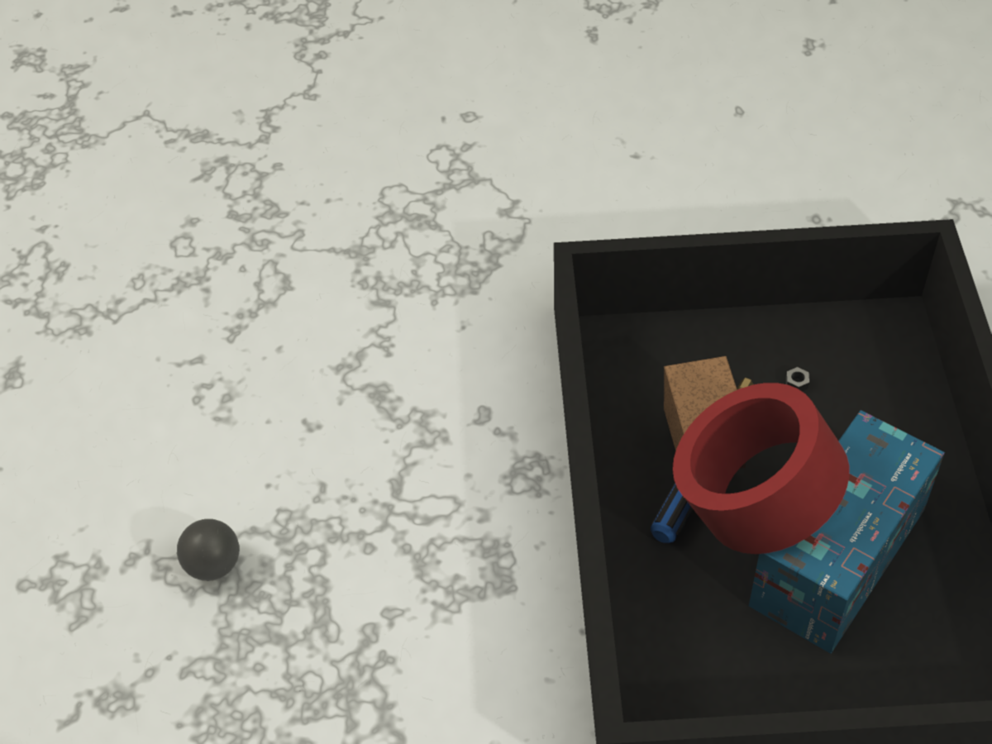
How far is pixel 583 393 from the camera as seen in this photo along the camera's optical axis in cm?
101.6

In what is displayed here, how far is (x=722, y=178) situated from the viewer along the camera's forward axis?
4.090 ft

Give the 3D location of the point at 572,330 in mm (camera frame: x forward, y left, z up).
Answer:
(1051, -54, 30)

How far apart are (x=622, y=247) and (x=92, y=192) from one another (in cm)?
47.2

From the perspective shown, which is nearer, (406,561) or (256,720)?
(256,720)

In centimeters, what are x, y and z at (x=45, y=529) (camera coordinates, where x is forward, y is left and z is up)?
(105.0, 32.0, -11.2)

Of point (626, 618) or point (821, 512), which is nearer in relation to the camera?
point (821, 512)

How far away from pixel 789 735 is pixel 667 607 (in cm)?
15.3

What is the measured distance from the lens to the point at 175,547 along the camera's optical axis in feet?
3.403

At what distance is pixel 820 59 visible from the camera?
4.390 feet

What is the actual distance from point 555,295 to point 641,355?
8.0cm

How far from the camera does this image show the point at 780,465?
1.060 metres

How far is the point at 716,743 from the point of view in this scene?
2.833 ft

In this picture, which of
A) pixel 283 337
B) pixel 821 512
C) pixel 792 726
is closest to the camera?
pixel 792 726

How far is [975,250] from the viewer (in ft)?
3.893

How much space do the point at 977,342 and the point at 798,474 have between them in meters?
0.222

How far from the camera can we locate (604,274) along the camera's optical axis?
1.116 metres

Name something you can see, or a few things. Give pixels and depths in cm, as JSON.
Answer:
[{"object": "nut", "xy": [799, 375], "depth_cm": 110.5}, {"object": "box", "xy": [853, 536], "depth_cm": 93.8}]
